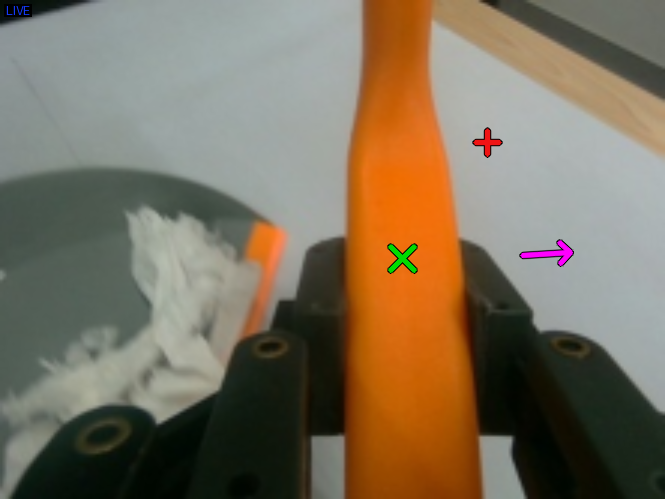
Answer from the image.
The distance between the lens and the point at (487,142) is 0.288 metres.
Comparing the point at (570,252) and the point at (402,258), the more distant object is the point at (570,252).
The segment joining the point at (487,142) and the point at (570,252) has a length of 0.091 metres.
